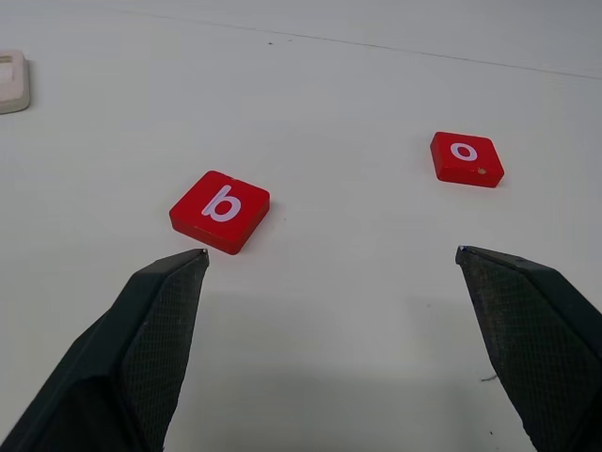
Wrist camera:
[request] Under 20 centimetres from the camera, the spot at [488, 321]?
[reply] yes
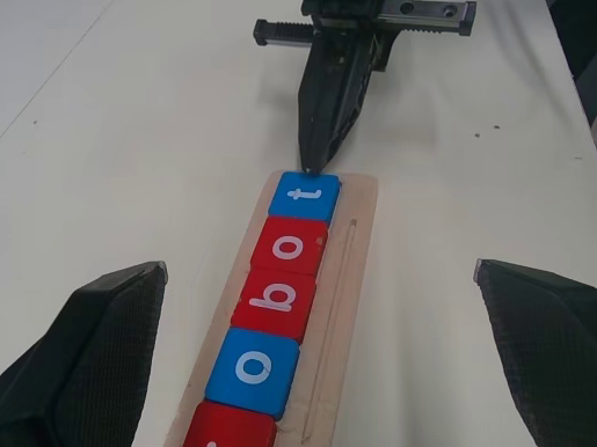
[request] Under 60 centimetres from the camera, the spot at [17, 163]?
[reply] yes
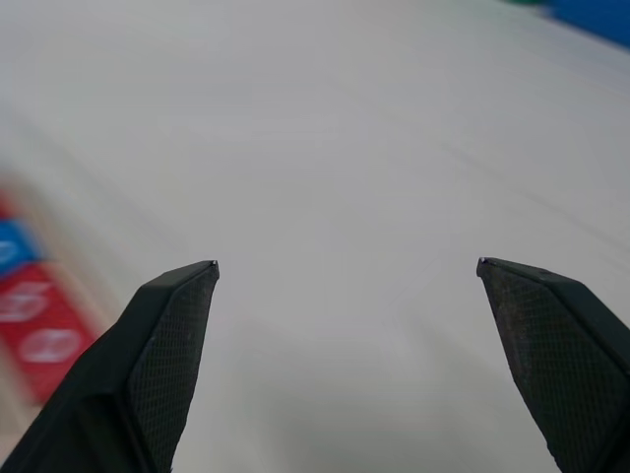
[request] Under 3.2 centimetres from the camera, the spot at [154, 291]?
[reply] no
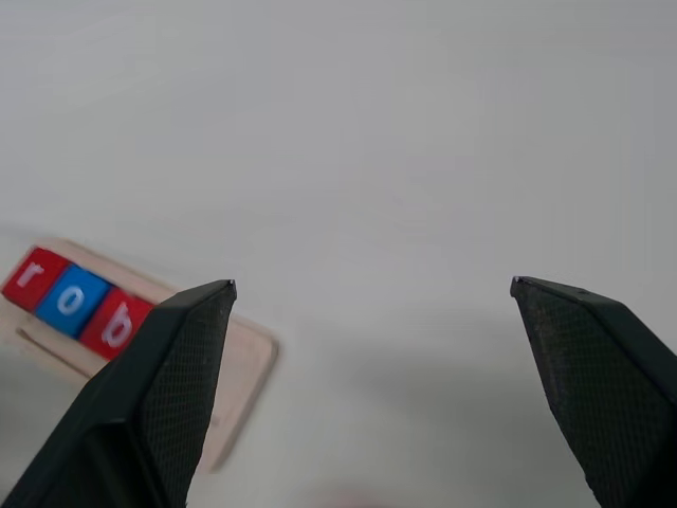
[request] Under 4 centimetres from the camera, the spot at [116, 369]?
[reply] no
